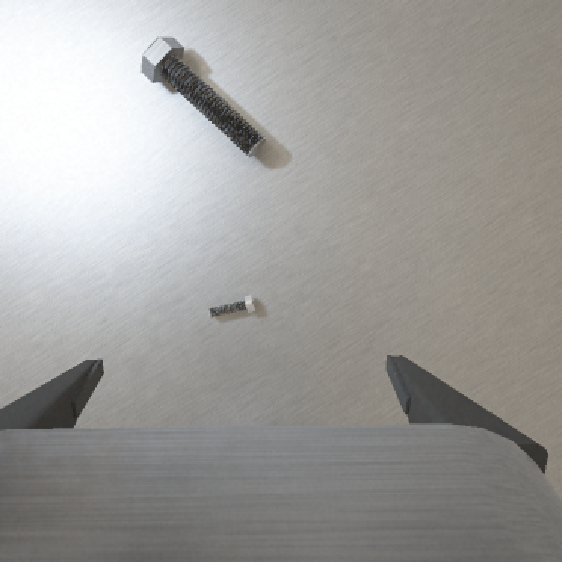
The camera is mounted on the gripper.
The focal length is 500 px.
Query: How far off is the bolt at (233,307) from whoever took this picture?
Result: Around 38.2 centimetres.
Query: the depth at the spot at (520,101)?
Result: Around 38.0 centimetres.
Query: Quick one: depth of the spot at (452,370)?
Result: Around 39.1 centimetres.
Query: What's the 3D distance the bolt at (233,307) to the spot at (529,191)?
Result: Around 24.3 centimetres.
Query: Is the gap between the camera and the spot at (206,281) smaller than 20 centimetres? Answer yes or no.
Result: No.
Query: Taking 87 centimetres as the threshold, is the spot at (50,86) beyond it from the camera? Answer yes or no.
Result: No.
